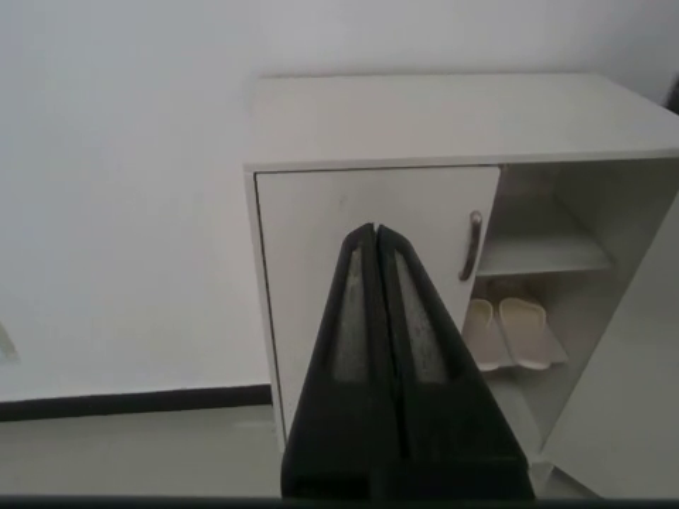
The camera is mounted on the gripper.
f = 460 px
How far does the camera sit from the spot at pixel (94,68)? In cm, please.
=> 61.0 cm
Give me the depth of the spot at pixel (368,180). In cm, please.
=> 42.8 cm
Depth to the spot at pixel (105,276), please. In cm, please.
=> 80.5 cm
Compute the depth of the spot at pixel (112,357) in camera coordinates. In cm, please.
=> 92.3 cm
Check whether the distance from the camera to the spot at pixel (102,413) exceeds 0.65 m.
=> yes
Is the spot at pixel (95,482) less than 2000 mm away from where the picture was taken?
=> yes
